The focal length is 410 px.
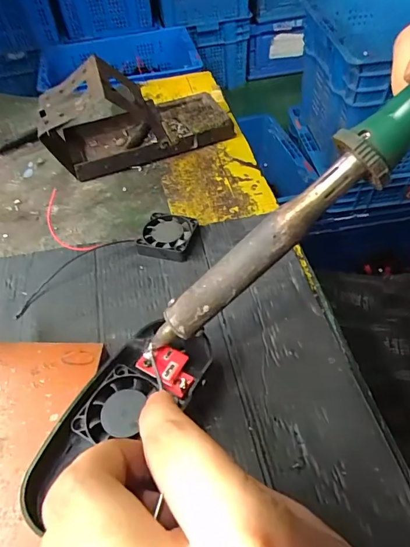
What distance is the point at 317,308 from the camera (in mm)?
279

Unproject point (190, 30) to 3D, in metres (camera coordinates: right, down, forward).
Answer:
(-0.060, -0.988, 1.683)

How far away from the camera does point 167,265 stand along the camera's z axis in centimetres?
31.1

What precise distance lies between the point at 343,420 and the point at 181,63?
1.771m

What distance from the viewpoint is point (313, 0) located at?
101.2cm

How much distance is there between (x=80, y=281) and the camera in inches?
12.02

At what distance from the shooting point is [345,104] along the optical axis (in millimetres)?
913

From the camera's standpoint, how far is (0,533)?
0.186m

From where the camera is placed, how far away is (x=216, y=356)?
26.0 cm

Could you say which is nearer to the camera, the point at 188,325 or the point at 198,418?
the point at 188,325

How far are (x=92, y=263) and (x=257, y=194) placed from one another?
152 mm

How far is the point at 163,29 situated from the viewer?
1.669 m

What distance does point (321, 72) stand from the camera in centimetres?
101.1

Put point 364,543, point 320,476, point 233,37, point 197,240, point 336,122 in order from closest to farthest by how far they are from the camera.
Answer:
point 364,543 < point 320,476 < point 197,240 < point 336,122 < point 233,37

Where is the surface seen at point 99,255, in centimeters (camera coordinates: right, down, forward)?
(-8.2, -1.4, 32.1)

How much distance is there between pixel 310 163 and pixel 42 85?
0.983 m

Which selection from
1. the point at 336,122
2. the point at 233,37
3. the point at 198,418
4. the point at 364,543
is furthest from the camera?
the point at 233,37

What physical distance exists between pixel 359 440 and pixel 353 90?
81.5 cm

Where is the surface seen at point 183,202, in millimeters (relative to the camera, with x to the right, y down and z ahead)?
(-19, -62, 364)

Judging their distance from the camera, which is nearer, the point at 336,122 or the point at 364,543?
the point at 364,543

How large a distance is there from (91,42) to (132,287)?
170.7 centimetres

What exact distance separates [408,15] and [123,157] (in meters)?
1.113

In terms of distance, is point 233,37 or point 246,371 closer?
point 246,371
